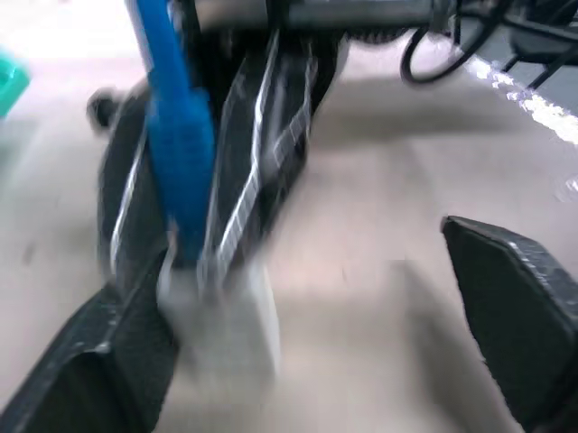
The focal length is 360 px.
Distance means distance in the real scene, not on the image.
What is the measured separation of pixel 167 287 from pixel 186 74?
42mm

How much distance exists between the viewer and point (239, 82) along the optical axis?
7.9 centimetres

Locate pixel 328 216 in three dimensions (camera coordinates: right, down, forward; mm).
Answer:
(13, 0, 117)

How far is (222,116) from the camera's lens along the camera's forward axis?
7.6 centimetres

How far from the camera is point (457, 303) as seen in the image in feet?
0.311

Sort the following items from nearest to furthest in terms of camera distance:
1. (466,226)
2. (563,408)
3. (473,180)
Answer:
1. (563,408)
2. (466,226)
3. (473,180)

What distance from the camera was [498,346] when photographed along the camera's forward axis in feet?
0.235

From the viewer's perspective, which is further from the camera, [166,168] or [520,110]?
[520,110]

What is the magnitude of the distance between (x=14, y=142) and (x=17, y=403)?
0.145 meters

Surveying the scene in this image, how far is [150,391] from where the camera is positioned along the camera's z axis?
6.9 cm

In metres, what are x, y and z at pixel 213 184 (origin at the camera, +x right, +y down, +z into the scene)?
(-0.014, -0.006, 0.068)

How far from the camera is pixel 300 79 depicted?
8.7 centimetres

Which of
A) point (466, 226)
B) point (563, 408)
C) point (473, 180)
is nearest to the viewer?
point (563, 408)

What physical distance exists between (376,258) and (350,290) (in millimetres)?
14

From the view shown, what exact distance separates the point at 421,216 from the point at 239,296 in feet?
0.229

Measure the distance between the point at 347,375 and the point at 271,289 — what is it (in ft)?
0.095

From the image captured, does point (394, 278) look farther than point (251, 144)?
Yes

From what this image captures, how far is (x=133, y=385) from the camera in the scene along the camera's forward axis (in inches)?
2.45

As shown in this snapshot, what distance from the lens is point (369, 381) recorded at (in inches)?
3.19

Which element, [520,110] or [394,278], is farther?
[520,110]

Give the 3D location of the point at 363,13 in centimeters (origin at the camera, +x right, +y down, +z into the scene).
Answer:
(2.1, -5.8, 10.0)

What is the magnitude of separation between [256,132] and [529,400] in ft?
0.234

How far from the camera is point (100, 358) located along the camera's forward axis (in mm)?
57
